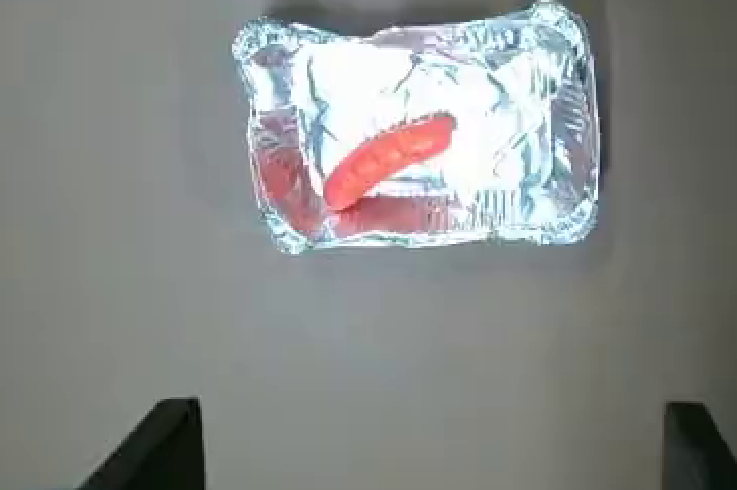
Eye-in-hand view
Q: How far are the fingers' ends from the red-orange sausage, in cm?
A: About 38.3 cm straight-line.
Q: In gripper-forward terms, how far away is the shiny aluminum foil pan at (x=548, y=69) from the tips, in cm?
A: Something like 37.0 cm.
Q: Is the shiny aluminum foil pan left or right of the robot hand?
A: That's right.
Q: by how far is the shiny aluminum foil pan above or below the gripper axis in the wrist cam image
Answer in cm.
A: Estimate: 6.4 cm up.
